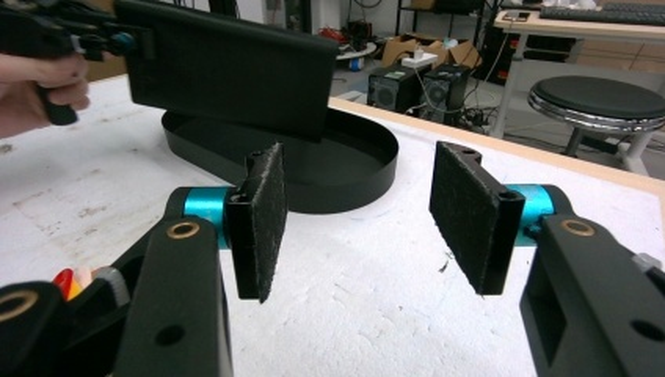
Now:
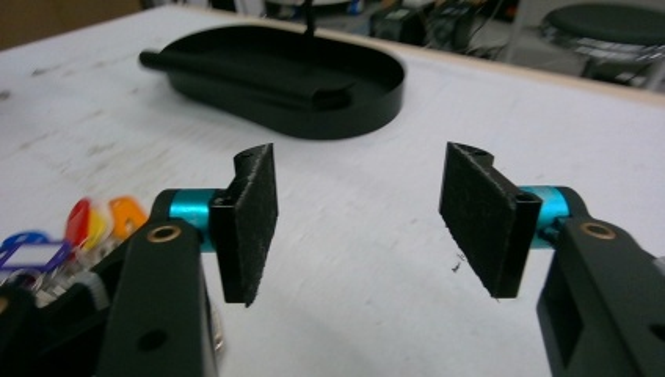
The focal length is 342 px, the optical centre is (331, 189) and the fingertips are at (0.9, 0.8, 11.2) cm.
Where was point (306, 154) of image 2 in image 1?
[297, 227]
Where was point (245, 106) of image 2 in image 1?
[239, 174]
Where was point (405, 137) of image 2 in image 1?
[395, 213]
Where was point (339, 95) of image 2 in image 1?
[334, 166]
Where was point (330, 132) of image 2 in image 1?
[321, 204]
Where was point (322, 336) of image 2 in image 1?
out of view
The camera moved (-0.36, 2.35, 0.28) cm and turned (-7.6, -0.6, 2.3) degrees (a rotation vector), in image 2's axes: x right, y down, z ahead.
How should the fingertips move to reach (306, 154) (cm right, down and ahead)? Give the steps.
Match in image 1: (297, 227)
Lens distortion: small
Without the rotation = (297, 227) rotated by (7.6, 0.6, -2.3) degrees = (301, 183)
Parallax in y = 183 − 154 = 29 px
Pixels from centre = 183 − 189 = -6 px
Depth = (focal length × move down − pixels from centre × move ahead) / parallax = (342 × 2.35 − (-6) × 0.28) / 29 = (803.7 − (-1.68)) / 29 = 805.38 / 29 = 27.8 cm
Right of the camera = (x − centre x) × depth / focal length = (306 − 331) × 27.8 / 342 = -2.0 cm
Down from the camera = (y − centre y) × depth / focal length = (154 − 189) × 27.8 / 342 = -2.8 cm
Offset = (right, down, depth) − fingertips = (-2.0, -2.8, 27.8) − (0.9, 0.8, 11.2) = (-2.9, -3.6, 16.6) cm
Is that point where the fingertips would close? no
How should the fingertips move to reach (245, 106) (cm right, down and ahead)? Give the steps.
Match in image 1: (239, 174)
Lens distortion: small
Without the rotation = (239, 174) rotated by (7.6, 0.6, -2.3) degrees = (240, 132)
Parallax in y = 132 − 106 = 26 px
Pixels from centre = 132 − 189 = -57 px
Depth = (focal length × move down − pixels from centre × move ahead) / parallax = (342 × 2.35 − (-57) × 0.28) / 26 = (803.7 − (-15.96)) / 26 = 819.66 / 26 = 31.5 cm
Right of the camera = (x − centre x) × depth / focal length = (245 − 331) × 31.5 / 342 = -7.9 cm
Down from the camera = (y − centre y) × depth / focal length = (106 − 189) × 31.5 / 342 = -7.6 cm
Offset = (right, down, depth) − fingertips = (-7.9, -7.6, 31.5) − (0.9, 0.8, 11.2) = (-8.8, -8.4, 20.3) cm
Is that point where the fingertips would close? no
